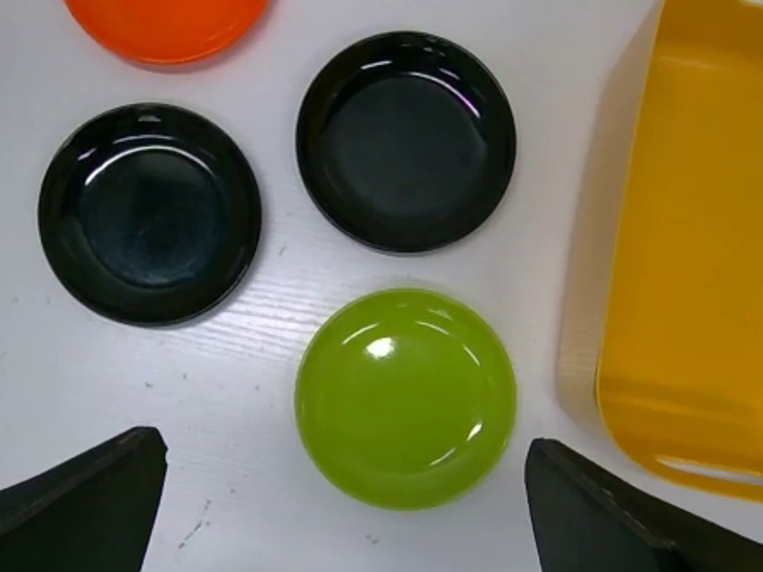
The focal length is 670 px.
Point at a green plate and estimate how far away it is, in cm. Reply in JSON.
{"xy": [405, 381], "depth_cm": 46.8}
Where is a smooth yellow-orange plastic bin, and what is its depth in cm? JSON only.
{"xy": [757, 366], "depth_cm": 47.6}
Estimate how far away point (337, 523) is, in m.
0.47
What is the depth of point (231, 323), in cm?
46.9
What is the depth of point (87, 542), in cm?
11.2
